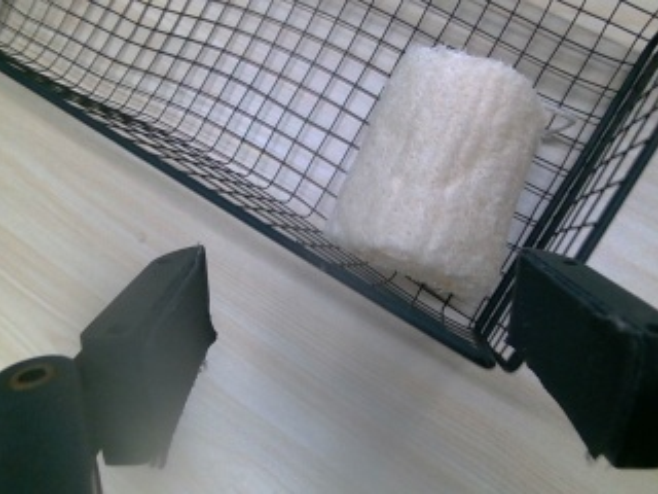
Across, is the white furry roll bigger than 4.5 inches?
no
Estimate, in the real 3D scene, the distance from the white furry roll at (434, 184) to the basket at (229, 87). Answer in inches. Answer in a sentence.
It's about 5.7 inches.
